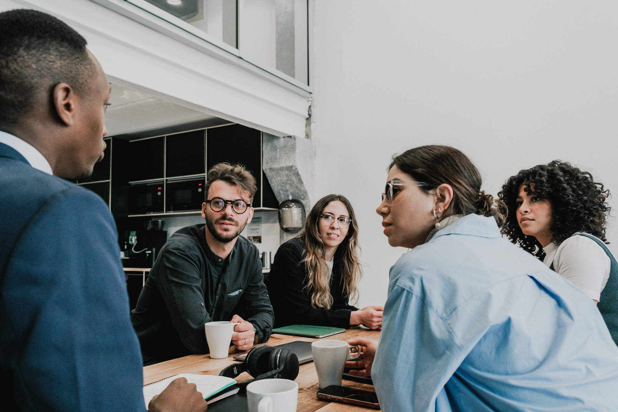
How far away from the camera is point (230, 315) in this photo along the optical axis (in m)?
1.91

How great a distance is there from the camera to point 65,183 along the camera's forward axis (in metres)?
0.56

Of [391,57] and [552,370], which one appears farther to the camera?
[391,57]

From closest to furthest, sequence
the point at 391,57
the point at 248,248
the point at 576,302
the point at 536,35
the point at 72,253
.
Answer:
the point at 72,253
the point at 576,302
the point at 248,248
the point at 536,35
the point at 391,57

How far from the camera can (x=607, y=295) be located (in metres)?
1.65

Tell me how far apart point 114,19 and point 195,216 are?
10.6 feet

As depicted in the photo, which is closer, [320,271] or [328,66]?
[320,271]

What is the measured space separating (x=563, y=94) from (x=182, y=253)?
302 centimetres

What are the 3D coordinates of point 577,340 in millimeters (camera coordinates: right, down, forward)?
(511, 256, 806)

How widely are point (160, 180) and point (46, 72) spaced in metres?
4.82

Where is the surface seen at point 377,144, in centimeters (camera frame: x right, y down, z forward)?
(65, -58, 398)

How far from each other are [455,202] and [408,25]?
128 inches

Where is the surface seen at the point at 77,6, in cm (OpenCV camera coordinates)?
(-124, -107, 226)

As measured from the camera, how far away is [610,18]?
9.96ft

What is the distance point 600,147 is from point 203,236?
283 centimetres

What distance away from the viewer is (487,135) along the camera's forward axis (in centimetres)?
346

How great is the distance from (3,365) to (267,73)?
3446 mm

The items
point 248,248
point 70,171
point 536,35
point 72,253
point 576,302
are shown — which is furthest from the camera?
point 536,35

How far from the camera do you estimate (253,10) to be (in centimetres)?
365

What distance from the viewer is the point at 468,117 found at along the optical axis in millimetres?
3547

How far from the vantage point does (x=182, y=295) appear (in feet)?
5.13

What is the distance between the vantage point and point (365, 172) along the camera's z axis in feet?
13.3
